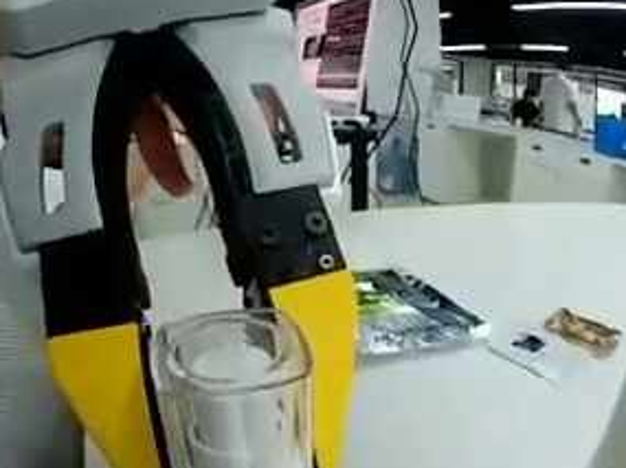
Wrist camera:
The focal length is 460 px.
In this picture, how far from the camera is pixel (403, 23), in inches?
It's about 177 inches away.
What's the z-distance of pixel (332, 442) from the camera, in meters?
Its depth is about 0.10 meters.
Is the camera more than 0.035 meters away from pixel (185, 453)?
yep
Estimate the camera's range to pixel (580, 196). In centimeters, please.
The camera is 244 centimeters from pixel (580, 196).
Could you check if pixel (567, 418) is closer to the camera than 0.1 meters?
nope
